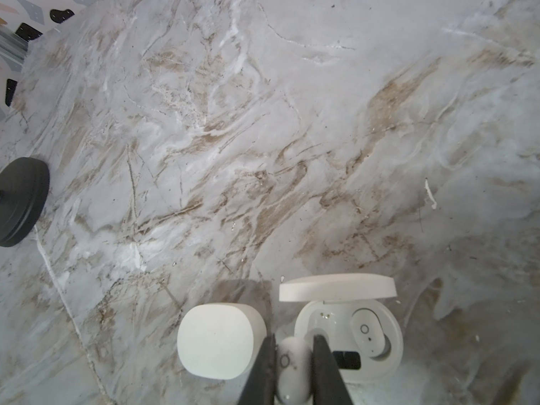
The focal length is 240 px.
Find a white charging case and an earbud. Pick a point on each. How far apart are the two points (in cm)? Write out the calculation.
White charging case: pixel (339, 293), depth ~ 10.7 cm
Earbud: pixel (365, 323), depth ~ 12.9 cm
Offset across the image ~ 2.9 cm
Depth offset = 12.9 - 10.7 = 2.2 cm
Straight-line distance = sqrt(offset across the image**2 + depth offset**2) = sqrt(2.9**2 + 2.2**2) = 3.6 cm
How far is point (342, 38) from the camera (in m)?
0.205
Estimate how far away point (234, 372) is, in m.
0.144
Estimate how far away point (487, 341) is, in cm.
12.5
